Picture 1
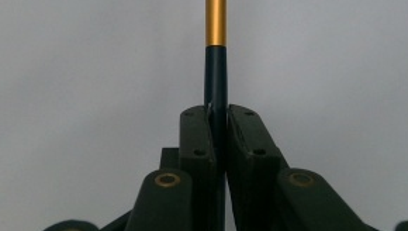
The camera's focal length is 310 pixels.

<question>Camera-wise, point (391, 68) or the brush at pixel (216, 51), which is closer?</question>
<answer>brush at pixel (216, 51)</answer>
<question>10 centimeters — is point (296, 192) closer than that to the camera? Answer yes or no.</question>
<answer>yes</answer>
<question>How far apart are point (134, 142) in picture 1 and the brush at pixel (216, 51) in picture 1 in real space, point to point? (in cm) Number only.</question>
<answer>6.1</answer>
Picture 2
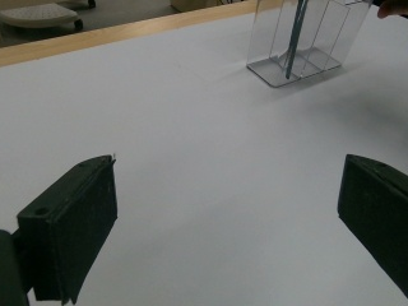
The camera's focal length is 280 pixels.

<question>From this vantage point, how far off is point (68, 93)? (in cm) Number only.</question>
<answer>30.3</answer>
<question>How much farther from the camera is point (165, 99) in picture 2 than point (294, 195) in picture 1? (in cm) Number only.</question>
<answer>24.1</answer>
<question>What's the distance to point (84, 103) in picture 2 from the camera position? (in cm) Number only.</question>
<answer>29.4</answer>
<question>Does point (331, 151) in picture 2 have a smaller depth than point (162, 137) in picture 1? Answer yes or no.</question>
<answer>no</answer>
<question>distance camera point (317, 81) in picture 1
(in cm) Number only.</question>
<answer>13.7</answer>
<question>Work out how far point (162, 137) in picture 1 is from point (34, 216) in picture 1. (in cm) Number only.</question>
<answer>6.5</answer>
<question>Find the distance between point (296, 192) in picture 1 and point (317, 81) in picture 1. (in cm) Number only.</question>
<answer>8.2</answer>
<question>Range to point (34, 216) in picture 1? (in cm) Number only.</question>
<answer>12.7</answer>
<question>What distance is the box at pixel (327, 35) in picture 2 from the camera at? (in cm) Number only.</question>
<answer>31.2</answer>
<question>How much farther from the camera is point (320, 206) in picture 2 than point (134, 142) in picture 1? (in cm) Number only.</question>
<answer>9.0</answer>
